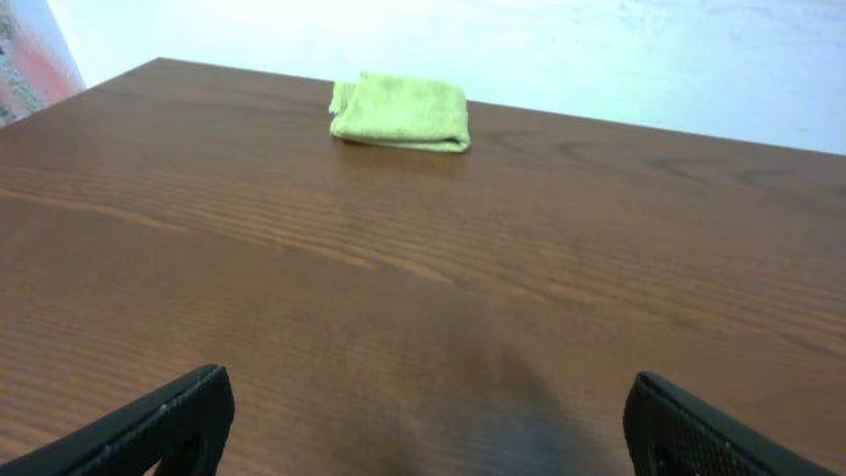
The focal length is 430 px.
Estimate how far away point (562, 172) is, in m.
0.459
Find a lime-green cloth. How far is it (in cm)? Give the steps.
Location: (394, 111)
Edges: (332, 104), (466, 119)
Span in the image = √((466 - 332)² + (119 - 104)²) = 135 px
Actual span ≈ 15.5 cm
Distance = focal length × actual span / span in the image = 430 × 15.5 / 135 = 49.4 cm
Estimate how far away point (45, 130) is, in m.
0.463
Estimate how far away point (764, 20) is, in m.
0.505
